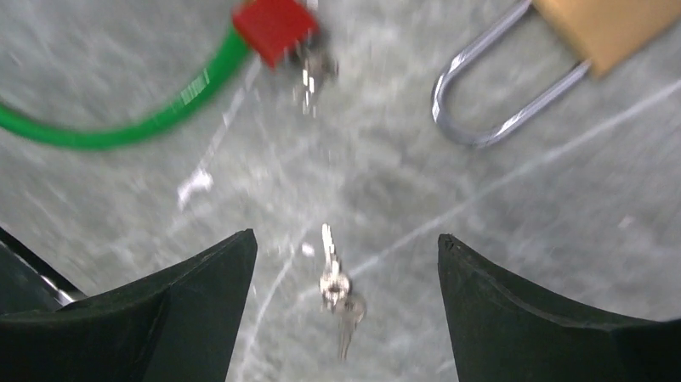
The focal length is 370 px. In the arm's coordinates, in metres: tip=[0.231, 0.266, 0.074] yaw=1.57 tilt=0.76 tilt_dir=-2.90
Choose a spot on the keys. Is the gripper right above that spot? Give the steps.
Keys: at (336, 289)
Where the gripper would land: (374, 210)
Offset right in the image ≈ -0.024 m
Offset up in the image ≈ -0.050 m
Image right, in the arm's axes = (cos(yaw), sin(yaw)) = (cos(1.57), sin(1.57)) = (0.001, 1.000)
Image up, in the arm's axes = (-sin(yaw), cos(yaw)) = (-1.000, 0.001)
Move = offset right · image right + offset up · image up = -0.024 · (0.001, 1.000) + (-0.050) · (-1.000, 0.001) = (0.050, -0.024) m
New position = tip + move = (0.231, 0.266) + (0.050, -0.024) = (0.281, 0.242) m
Distance to move = √(0.050² + (-0.024)²) = 0.055 m
Lined up (within 0.02 m)? 0.055 ≥ 0.02, so no
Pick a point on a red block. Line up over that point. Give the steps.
Red block: at (274, 25)
Where the gripper would land: (374, 210)
Offset right in the image ≈ -0.046 m
Offset up in the image ≈ 0.096 m
Image right, in the arm's axes = (cos(yaw), sin(yaw)) = (cos(1.57), sin(1.57)) = (0.001, 1.000)
Image up, in the arm's axes = (-sin(yaw), cos(yaw)) = (-1.000, 0.001)
Move = offset right · image right + offset up · image up = -0.046 · (0.001, 1.000) + 0.096 · (-1.000, 0.001) = (-0.096, -0.046) m
New position = tip + move = (0.231, 0.266) + (-0.096, -0.046) = (0.135, 0.220) m
Distance to move = √((-0.096)² + (-0.046)²) = 0.106 m
Lined up before the move (within 0.02 m)? 0.106 ≥ 0.02, so no
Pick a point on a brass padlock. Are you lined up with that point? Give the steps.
Brass padlock: at (609, 21)
Where the gripper would land: (374, 210)
Offset right in the image ≈ 0.108 m
Offset up in the image ≈ 0.092 m
Image right, in the arm's axes = (cos(yaw), sin(yaw)) = (cos(1.57), sin(1.57)) = (0.001, 1.000)
Image up, in the arm's axes = (-sin(yaw), cos(yaw)) = (-1.000, 0.001)
Move = offset right · image right + offset up · image up = 0.108 · (0.001, 1.000) + 0.092 · (-1.000, 0.001) = (-0.092, 0.108) m
New position = tip + move = (0.231, 0.266) + (-0.092, 0.108) = (0.139, 0.374) m
Distance to move = √((-0.092)² + 0.108²) = 0.142 m
Lined up (within 0.02 m)? 0.142 ≥ 0.02, so no
